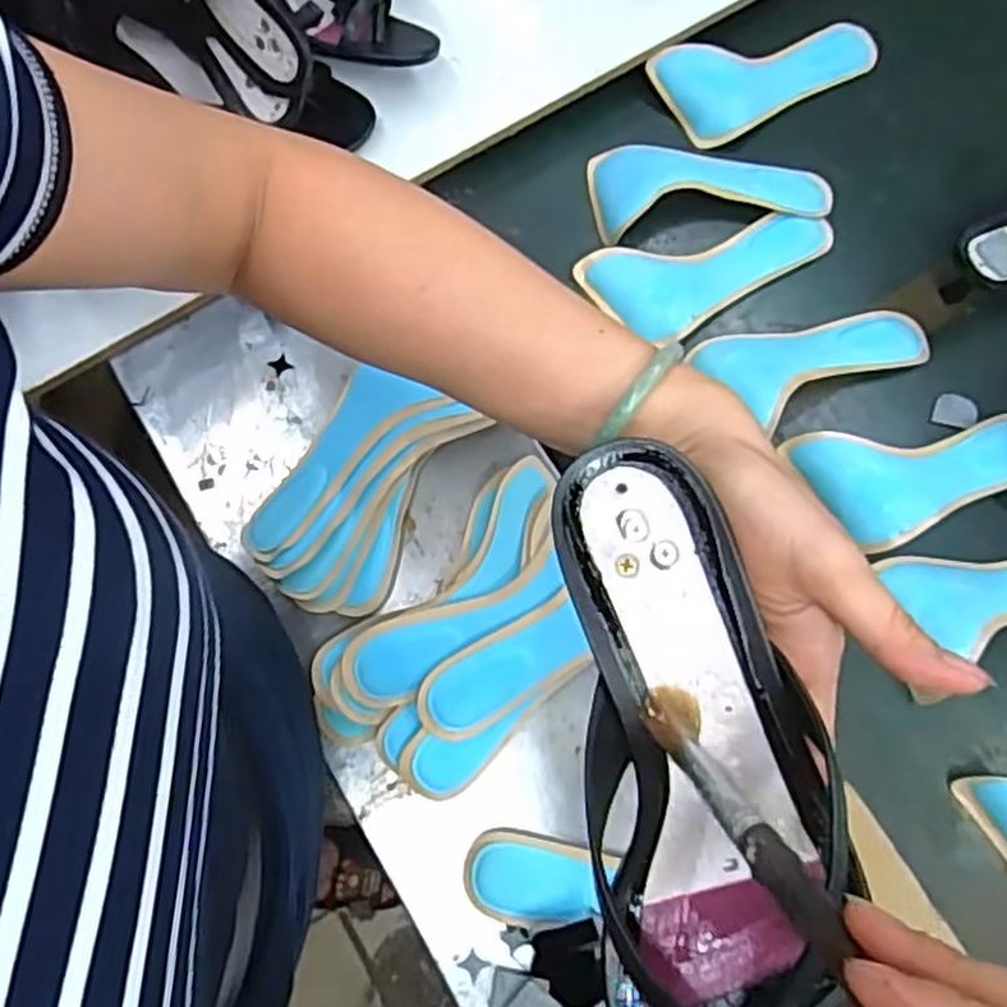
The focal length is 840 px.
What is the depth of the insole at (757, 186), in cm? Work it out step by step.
Endpoints: (592, 211), (827, 183)
Actual size: about 18.5 cm
Size in pixels = sqrt((827 - 592)^2 + (211 - 183)^2) = 237 px
Distance = focal length * actual size / size in pixels = 840 * 18.5 / 237 = 65.6 cm
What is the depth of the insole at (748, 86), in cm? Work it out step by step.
Endpoints: (675, 121), (862, 27)
Actual size: about 17.4 cm
Size in pixels = sqrt((862 - 675)^2 + (121 - 27)^2) = 209 px
Distance = focal length * actual size / size in pixels = 840 * 17.4 / 209 = 69.9 cm
